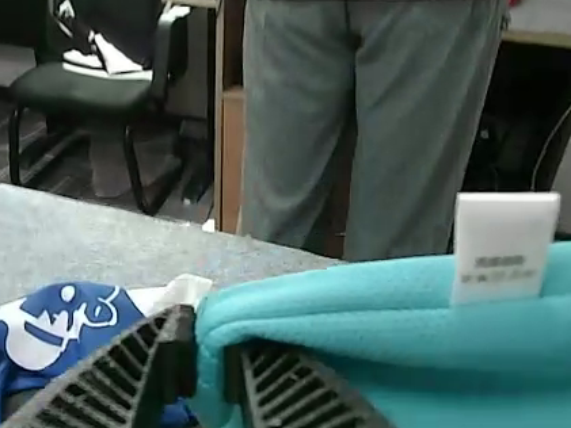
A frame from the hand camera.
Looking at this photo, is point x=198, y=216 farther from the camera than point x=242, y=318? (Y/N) Y
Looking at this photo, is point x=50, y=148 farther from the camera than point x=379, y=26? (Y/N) Y
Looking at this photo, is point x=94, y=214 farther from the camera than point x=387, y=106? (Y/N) N
